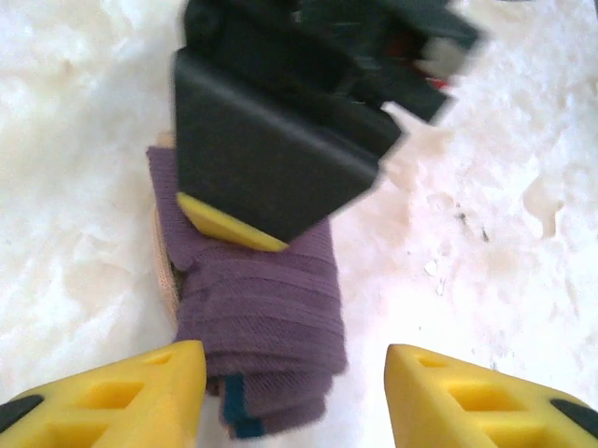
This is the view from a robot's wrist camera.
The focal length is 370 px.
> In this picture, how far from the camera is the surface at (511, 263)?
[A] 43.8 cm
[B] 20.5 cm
B
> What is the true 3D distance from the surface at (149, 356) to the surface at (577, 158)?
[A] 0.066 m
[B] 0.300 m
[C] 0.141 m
B
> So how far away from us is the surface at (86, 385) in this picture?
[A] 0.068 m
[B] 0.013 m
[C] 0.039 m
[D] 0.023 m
A
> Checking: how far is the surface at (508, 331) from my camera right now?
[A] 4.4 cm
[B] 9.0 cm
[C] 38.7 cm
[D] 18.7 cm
D
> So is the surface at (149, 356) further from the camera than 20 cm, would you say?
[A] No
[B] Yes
A
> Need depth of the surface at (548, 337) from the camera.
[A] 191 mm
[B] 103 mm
A
